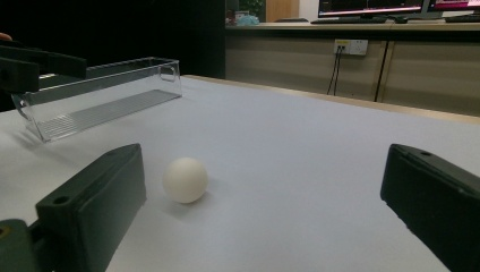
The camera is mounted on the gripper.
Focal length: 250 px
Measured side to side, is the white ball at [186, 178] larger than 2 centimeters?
Yes
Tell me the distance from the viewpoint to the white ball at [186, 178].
Roughly 8.1 inches
